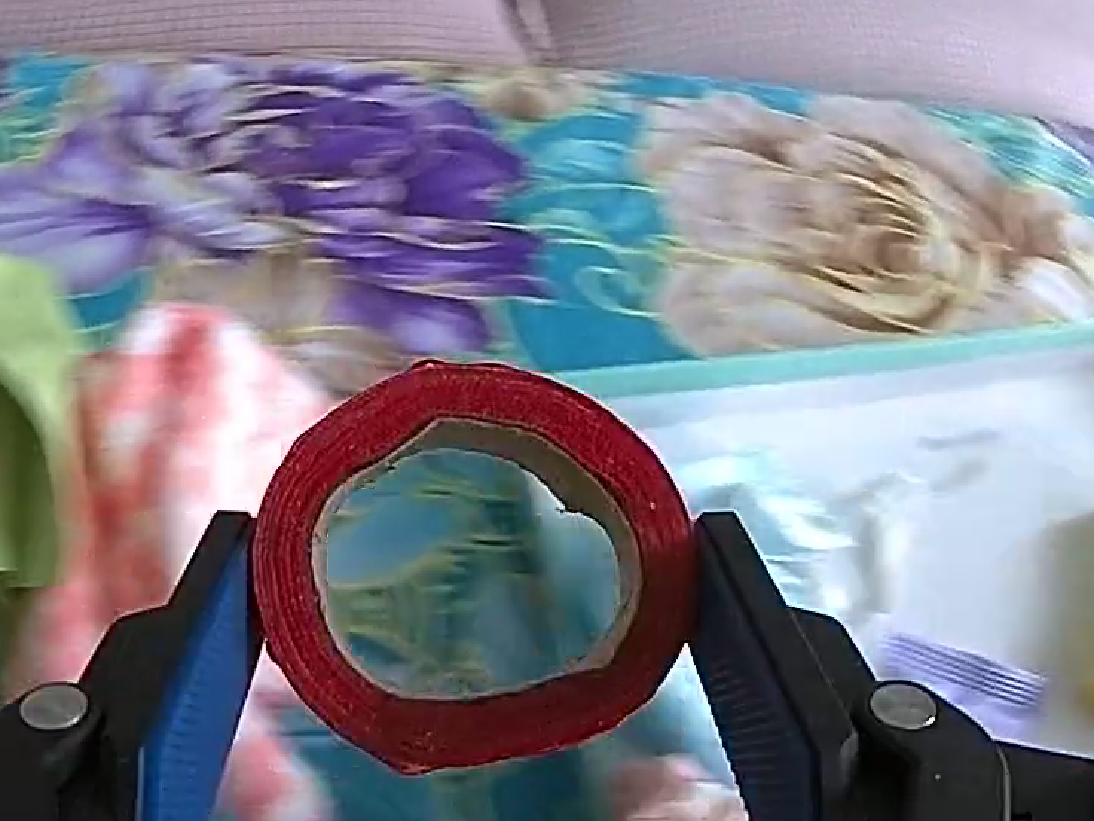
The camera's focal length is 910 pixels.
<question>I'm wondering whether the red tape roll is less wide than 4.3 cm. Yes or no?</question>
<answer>No</answer>
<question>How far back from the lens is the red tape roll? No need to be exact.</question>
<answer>12 cm</answer>
